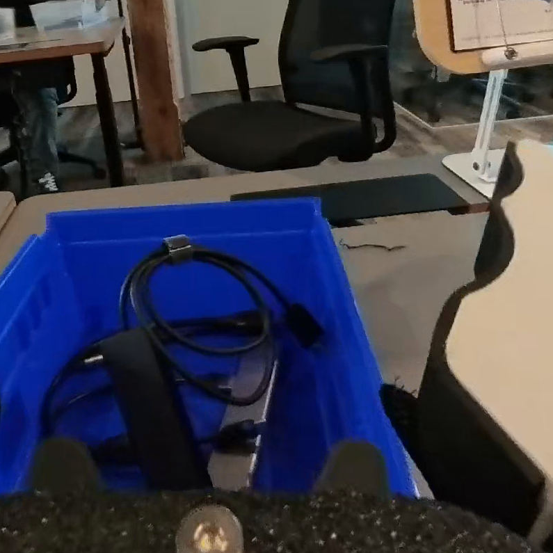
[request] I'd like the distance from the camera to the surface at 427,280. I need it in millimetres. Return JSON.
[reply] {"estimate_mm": 515}
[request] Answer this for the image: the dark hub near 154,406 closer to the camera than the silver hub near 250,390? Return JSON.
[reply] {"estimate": true}
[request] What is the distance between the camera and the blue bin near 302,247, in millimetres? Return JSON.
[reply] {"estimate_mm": 434}
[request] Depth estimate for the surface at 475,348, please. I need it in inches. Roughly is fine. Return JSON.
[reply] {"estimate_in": 3}
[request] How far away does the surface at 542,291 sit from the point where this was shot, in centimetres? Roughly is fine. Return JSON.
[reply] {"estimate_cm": 9}
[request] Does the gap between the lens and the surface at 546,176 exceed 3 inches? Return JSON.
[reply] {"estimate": true}
